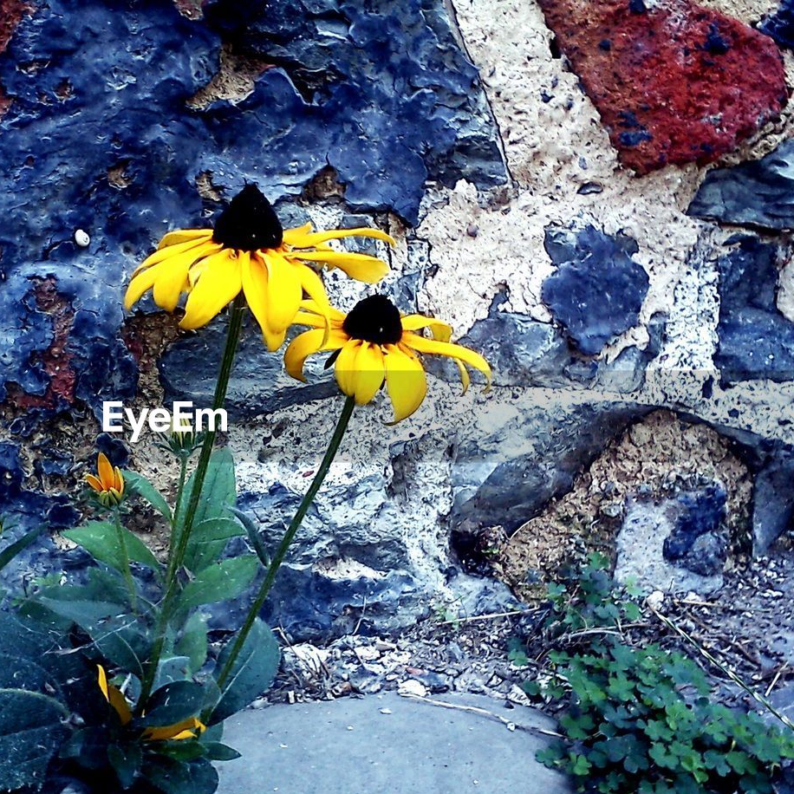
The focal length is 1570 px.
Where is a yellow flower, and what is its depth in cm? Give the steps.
Location: (248, 268)
Edges: (133, 276), (393, 243)
Size in pixels = √((393 - 133)² + (276 - 243)²) = 262 px
Real size ≈ 7.4 cm
Depth = focal length · real size / size in pixels = 1570 · 7.4 / 262 = 44.3 cm
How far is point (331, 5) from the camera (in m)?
0.57
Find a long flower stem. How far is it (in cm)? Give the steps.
Location: (194, 497)
Edges: (144, 700), (240, 301)
Size in pixels = √((240 - 144)² + (700 - 301)²) = 410 px
Real size ≈ 12.3 cm
Depth = focal length · real size / size in pixels = 1570 · 12.3 / 410 = 47.1 cm
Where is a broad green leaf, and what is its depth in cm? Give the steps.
Location: (210, 507)
Edges: (194, 573), (224, 448)
Size in pixels = √((224 - 194)² + (573 - 448)²) = 129 px
Real size ≈ 4.4 cm
Depth = focal length · real size / size in pixels = 1570 · 4.4 / 129 = 53.6 cm
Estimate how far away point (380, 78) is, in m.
0.58
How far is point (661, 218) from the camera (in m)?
0.61
